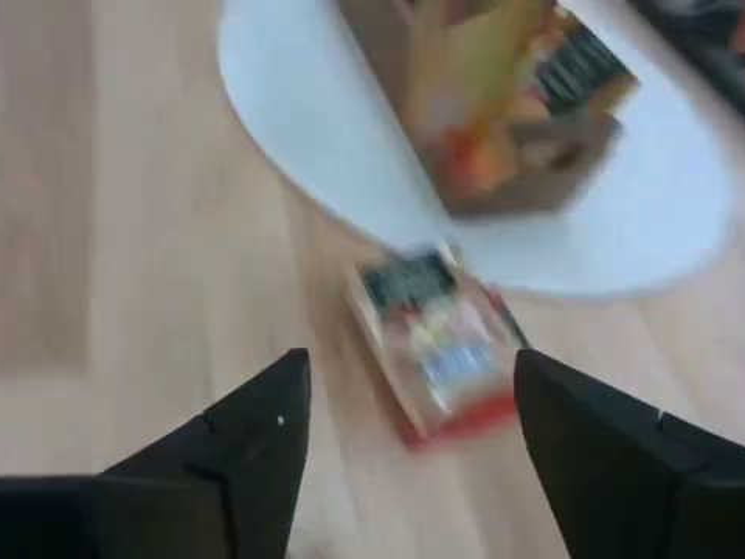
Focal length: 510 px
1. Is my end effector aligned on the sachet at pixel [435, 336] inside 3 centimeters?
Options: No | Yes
No
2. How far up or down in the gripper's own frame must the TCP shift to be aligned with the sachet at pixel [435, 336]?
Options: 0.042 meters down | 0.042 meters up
0.042 meters down
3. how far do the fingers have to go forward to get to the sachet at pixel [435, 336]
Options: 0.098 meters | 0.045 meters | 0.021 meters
0.098 meters
